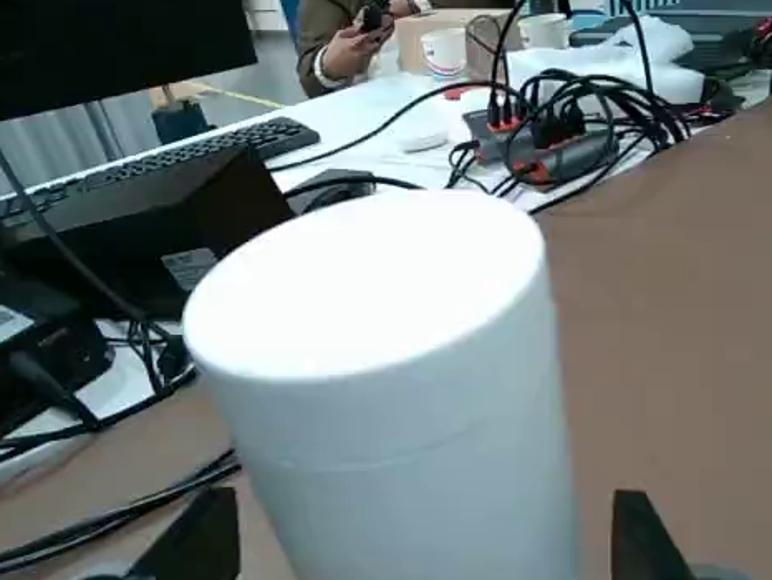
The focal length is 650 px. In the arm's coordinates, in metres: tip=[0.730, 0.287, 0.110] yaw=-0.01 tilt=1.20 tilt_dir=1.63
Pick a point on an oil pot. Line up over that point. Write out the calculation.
Oil pot: pixel (385, 431)
Spot straight below the gripper: (429, 499)
Gap right in the image: about 0.010 m (measured parallel to the ground, though from here the point appears left of the landing spot)
Gap up in the image: about -0.046 m (measured parallel to the ground, though from here the point appears above the landing spot)
Image right, in the arm's axes = (cos(yaw), sin(yaw)) = (cos(-0.01), sin(-0.01)) = (1.000, -0.010)
Image up, in the arm's axes = (-sin(yaw), cos(yaw)) = (0.010, 1.000)
Move = gap right * image right + gap up * image up = 0.010 * (1.000, -0.010) + (-0.046) * (0.010, 1.000) = (0.010, -0.046) m
Goal = tip + move = (0.730, 0.287) + (0.010, -0.046) = (0.740, 0.241) m
Distance to move = sqrt(0.010^2 + (-0.046)^2) = 0.047 m
Lined up before moving (within 0.02 m)? 0.047 >= 0.02, so no
